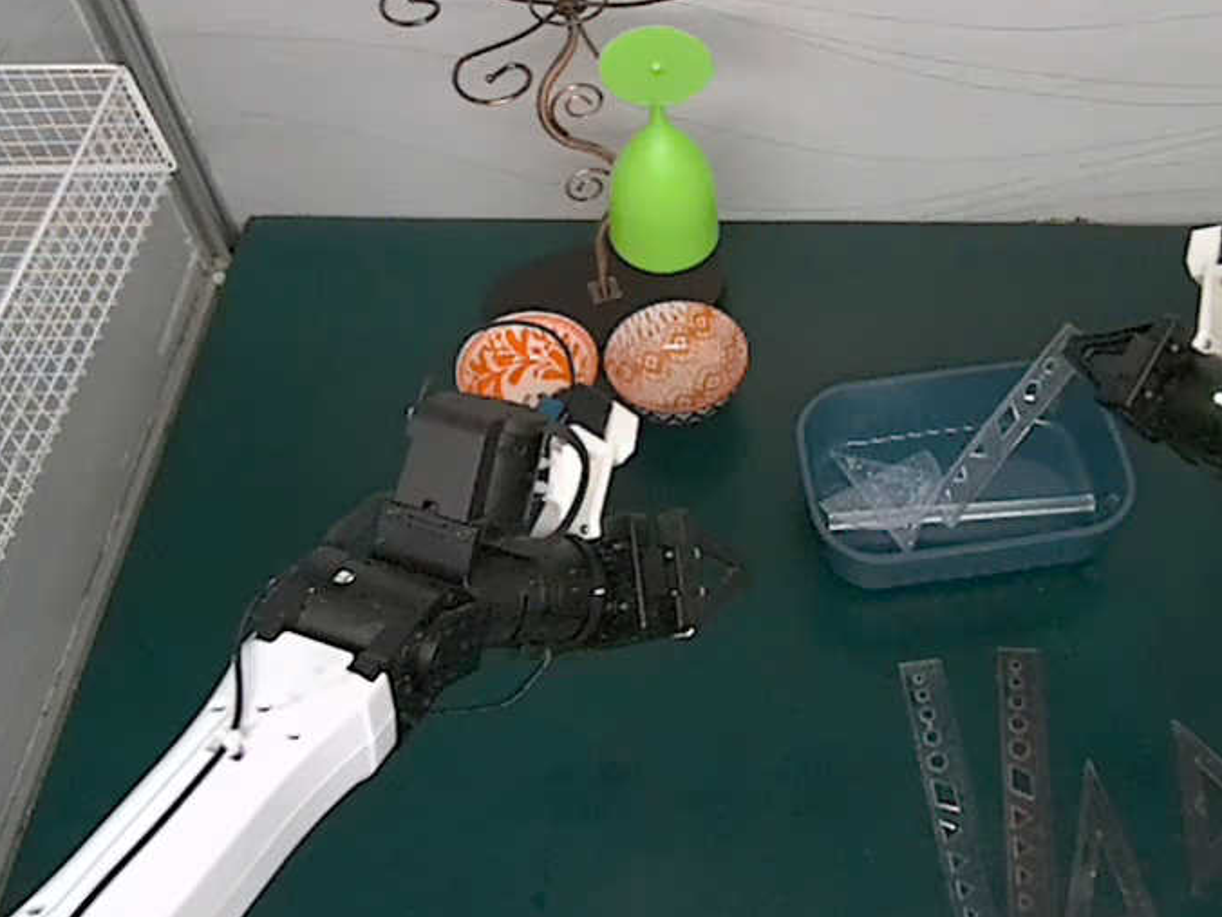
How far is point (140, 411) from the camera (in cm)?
115.9
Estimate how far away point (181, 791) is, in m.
0.486
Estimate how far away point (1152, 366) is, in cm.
78.2
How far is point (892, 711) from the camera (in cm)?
93.4
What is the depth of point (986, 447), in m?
0.907
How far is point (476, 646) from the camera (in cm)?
61.6
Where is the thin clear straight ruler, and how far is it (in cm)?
(902, 512), 102.4 cm
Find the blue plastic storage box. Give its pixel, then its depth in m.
(966, 471), 0.910 m
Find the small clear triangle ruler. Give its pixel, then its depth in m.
(1221, 807), 0.893 m
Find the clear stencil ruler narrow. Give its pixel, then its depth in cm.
(1024, 865), 86.8 cm
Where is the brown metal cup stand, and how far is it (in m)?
(592, 279), 1.155 m
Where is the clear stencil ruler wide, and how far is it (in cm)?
(926, 684), 94.7 cm
